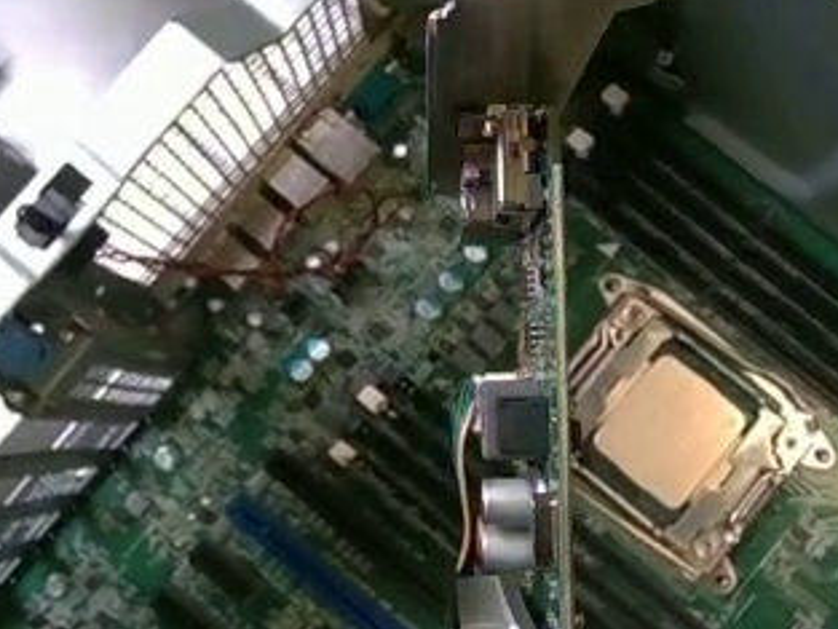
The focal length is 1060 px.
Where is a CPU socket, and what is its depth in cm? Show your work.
Location: (694, 434)
Edge pixels: (605, 512), (732, 354)
Size in the image = √((732 - 605)² + (512 - 354)²) = 203 px
True size ≈ 7.1 cm
Distance from the camera = focal length × true size / size in the image = 1060 × 7.1 / 203 = 37.1 cm
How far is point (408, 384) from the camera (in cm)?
36.3
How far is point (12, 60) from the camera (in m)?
0.410
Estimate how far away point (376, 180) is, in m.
0.383
